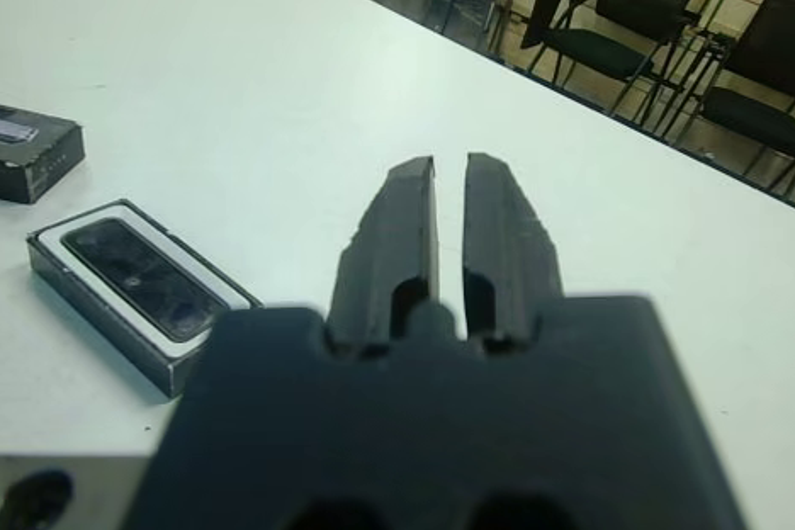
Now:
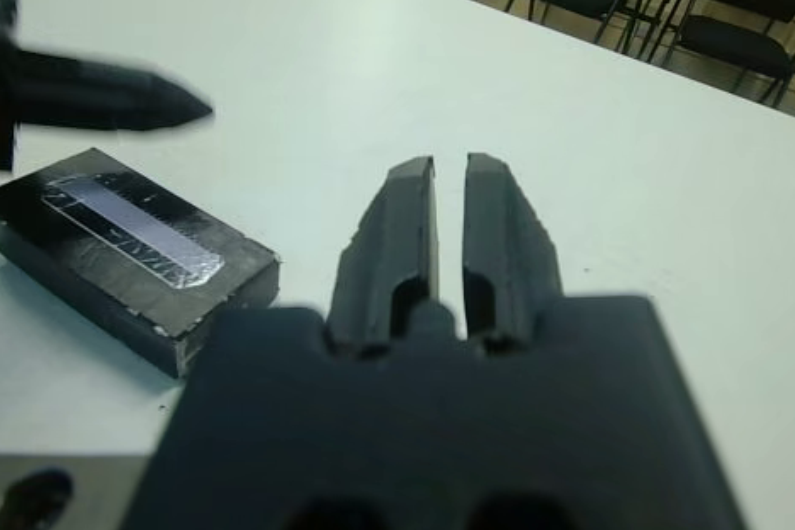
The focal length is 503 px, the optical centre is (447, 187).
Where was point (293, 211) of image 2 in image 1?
[294, 251]
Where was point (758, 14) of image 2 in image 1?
[782, 93]
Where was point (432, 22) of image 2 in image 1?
[452, 79]
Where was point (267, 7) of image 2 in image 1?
[301, 51]
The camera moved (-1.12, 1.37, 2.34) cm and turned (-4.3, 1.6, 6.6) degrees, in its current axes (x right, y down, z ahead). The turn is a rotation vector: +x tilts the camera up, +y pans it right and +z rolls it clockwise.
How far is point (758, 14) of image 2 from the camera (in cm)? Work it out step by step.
Same point in image 1: (782, 93)
Lens distortion: small
With the camera's turn undone = (782, 93) rotated by (4.3, -1.6, -6.6) degrees = (753, 18)
Shift in x = 753 - 758 = -5 px, too small to triangulate
Estimated depth ≈ 233.0 cm
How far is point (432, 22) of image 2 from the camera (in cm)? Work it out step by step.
Same point in image 1: (452, 79)
Lens distortion: small
With the camera's turn undone = (452, 79) rotated by (4.3, -1.6, -6.6) degrees = (423, 40)
Shift in y = 40 - 22 = 18 px
Pixels from centre = 40 - 187 = -147 px
Depth = (focal length * move down - pixels from centre * move ahead) / shift = (503 * 1.37 - (-147) * 2.34) / 18 = (689.11 - (-343.98)) / 18 = 1033.09 / 18 = 57.4 cm
